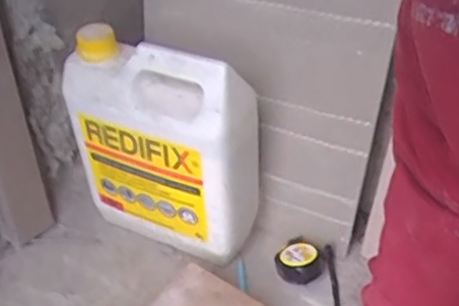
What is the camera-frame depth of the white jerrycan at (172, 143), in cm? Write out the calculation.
Opposite edges: (81, 27), (229, 261)
Real size parallel to the image plane ≈ 32.9 cm
Size in the image = √((229 - 81)² + (261 - 27)²) = 277 px
Focal length ≈ 630 px
Distance from the camera = focal length · real size / size in the image = 630 · 32.9 / 277 = 74.8 cm
